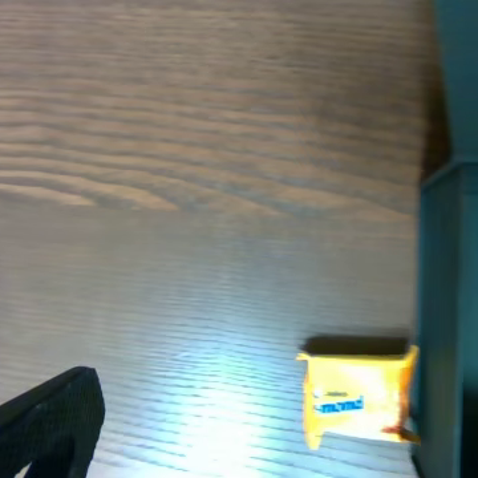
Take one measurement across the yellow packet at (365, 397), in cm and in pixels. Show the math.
Actual size ≈ 6.3 cm
Opposite edges: (304, 401), (407, 395)
Size in pixels = √((407 - 304)² + (401 - 395)²) = 103 px
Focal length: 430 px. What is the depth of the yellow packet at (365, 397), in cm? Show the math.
Depth = focal length · actual size / size in pixels = 430 · 6.3 / 103 = 26.3 cm
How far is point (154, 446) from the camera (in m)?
0.295
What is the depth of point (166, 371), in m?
0.296
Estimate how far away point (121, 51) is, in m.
0.304
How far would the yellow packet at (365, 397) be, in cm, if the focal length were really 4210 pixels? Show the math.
Depth = focal length · actual size / size in pixels = 4210 · 6.3 / 103 = 257.5 cm
